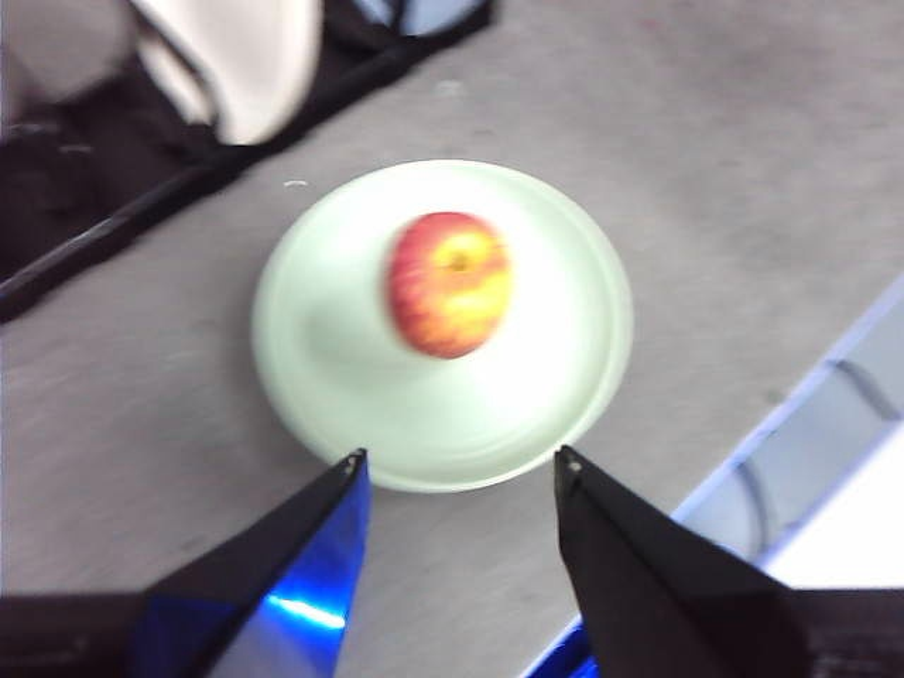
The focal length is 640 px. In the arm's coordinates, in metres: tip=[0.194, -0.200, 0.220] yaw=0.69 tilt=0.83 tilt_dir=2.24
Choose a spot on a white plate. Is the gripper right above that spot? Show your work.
White plate: at (469, 423)
Going straight down, the gripper lands at: (457, 587)
Offset right in the image ≈ 0.006 m
Offset up in the image ≈ 0.082 m
Image right, in the arm's axes = (cos(yaw), sin(yaw)) = (cos(0.69), sin(0.69)) = (0.771, 0.637)
Image up, in the arm's axes = (-sin(yaw), cos(yaw)) = (-0.637, 0.771)
Move = offset right × image right + offset up × image up = 0.006 × (0.771, 0.637) + 0.082 × (-0.637, 0.771) = (-0.048, 0.067) m
New position = tip + move = (0.194, -0.200) + (-0.048, 0.067) = (0.146, -0.133) m
Length of the move = √((-0.048)² + 0.067²) = 0.082 m
Lined up (within 0.02 m)? 0.082 ≥ 0.02, so no
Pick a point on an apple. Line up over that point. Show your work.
Apple: at (449, 267)
Going straight down, the gripper lands at: (457, 587)
Offset right in the image ≈ -0.003 m
Offset up in the image ≈ 0.142 m
Image right, in the arm's axes = (cos(yaw), sin(yaw)) = (cos(0.69), sin(0.69)) = (0.771, 0.637)
Image up, in the arm's axes = (-sin(yaw), cos(yaw)) = (-0.637, 0.771)
Move = offset right × image right + offset up × image up = -0.003 × (0.771, 0.637) + 0.142 × (-0.637, 0.771) = (-0.093, 0.108) m
New position = tip + move = (0.194, -0.200) + (-0.093, 0.108) = (0.101, -0.092) m
Length of the move = √((-0.093)² + 0.108²) = 0.143 m
Lined up to begin with (within 0.02 m)? 0.143 ≥ 0.02, so no
